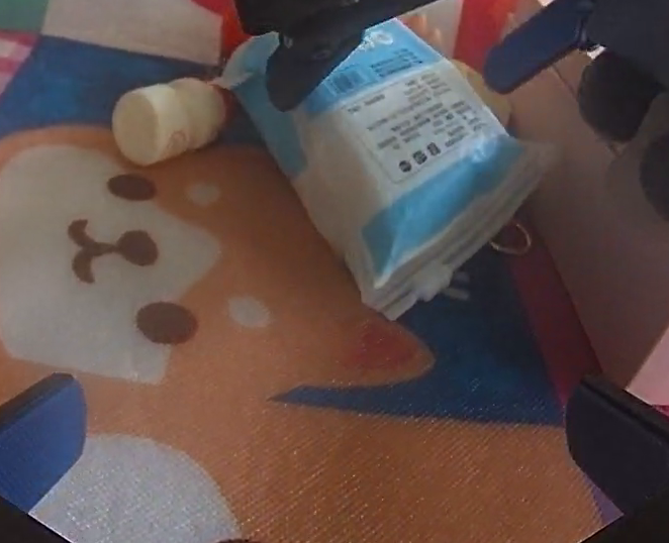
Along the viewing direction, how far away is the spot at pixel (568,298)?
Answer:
It's roughly 26.0 centimeters from the lens.
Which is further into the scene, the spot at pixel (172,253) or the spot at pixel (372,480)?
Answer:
That's the spot at pixel (172,253).
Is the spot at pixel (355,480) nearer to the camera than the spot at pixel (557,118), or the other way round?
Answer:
The nearer one is the spot at pixel (355,480).
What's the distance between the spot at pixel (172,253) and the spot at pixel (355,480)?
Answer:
They're about 9.2 centimeters apart.
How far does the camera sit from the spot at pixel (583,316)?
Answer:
It's 25.0 centimeters away.
